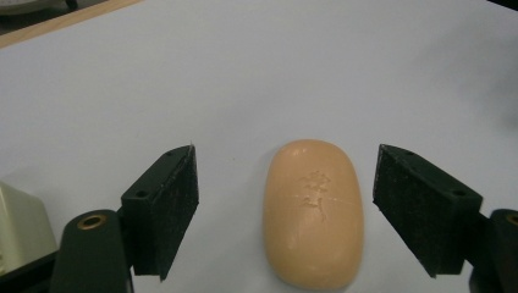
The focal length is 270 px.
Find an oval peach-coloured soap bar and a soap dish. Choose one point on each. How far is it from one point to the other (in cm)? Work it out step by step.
Oval peach-coloured soap bar: at (313, 213), depth: about 14.3 cm
Soap dish: at (18, 225), depth: about 13.8 cm
Gap across the image: about 15.6 cm
Depth gap = 14.3 - 13.8 = 0.5 cm
Total distance = sqrt(gap across the image^2 + depth gap^2) = sqrt(15.6^2 + 0.5^2) = 15.6 cm
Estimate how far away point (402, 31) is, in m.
0.281
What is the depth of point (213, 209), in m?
0.171
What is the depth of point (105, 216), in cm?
6.5
